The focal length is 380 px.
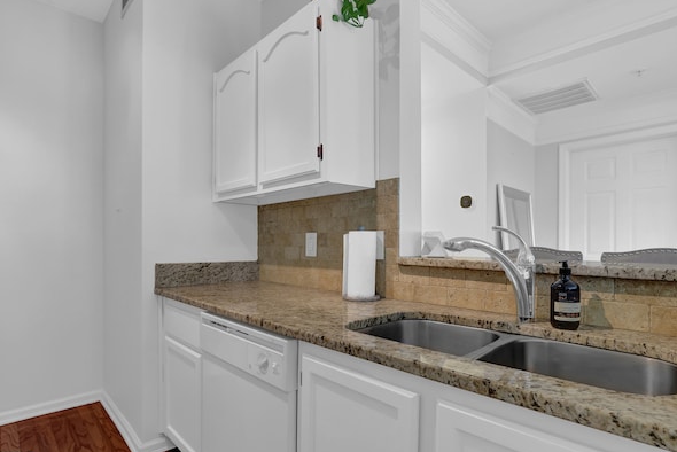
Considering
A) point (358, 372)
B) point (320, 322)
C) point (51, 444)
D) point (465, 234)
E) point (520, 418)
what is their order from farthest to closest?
point (465, 234), point (51, 444), point (320, 322), point (358, 372), point (520, 418)

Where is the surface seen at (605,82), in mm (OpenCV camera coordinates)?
(2105, -1135, 3093)

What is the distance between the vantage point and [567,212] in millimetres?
3431

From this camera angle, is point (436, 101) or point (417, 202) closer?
point (417, 202)

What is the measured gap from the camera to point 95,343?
2598 millimetres

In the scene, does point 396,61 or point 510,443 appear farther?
point 396,61

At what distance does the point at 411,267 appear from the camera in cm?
163

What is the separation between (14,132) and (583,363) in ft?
10.2

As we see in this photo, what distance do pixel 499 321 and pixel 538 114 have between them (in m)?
3.02

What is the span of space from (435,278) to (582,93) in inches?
106

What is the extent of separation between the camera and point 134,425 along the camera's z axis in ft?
6.59

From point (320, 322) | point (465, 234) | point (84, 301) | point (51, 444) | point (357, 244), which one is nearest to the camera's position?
point (320, 322)

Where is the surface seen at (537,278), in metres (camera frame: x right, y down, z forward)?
(0.65, 0.17, 1.26)

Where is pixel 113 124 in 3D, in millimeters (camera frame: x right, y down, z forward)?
(-1458, -655, 2457)

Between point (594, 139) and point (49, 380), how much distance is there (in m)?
4.53

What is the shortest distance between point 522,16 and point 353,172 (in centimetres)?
203

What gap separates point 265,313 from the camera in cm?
133

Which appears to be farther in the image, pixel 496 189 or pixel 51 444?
pixel 496 189

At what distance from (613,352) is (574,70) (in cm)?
270

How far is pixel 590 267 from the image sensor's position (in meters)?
1.14

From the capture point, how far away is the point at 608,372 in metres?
0.99

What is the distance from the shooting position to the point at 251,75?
76.5 inches

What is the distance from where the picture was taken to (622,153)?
3239mm
